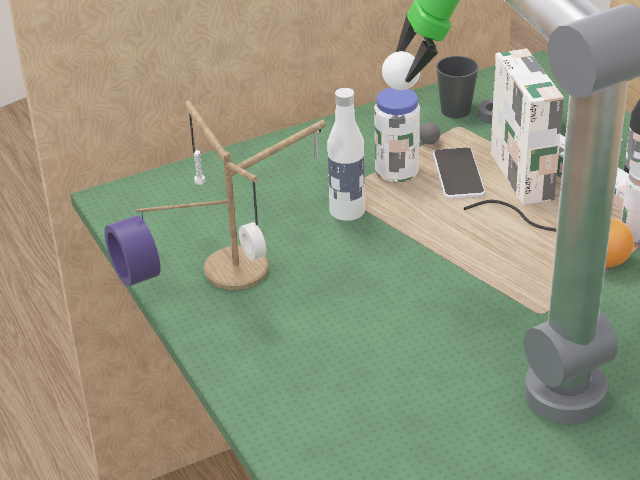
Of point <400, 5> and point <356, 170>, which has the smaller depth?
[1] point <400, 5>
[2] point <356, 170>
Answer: 2
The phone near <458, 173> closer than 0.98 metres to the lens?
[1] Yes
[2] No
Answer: 2
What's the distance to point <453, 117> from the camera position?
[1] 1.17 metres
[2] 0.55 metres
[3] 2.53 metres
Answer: 3
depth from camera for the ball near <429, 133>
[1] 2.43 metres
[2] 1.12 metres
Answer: 1
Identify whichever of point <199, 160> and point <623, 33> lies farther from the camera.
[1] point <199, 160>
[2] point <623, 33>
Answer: 1
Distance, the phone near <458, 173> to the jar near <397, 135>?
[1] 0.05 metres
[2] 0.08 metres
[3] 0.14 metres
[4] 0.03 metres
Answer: 3
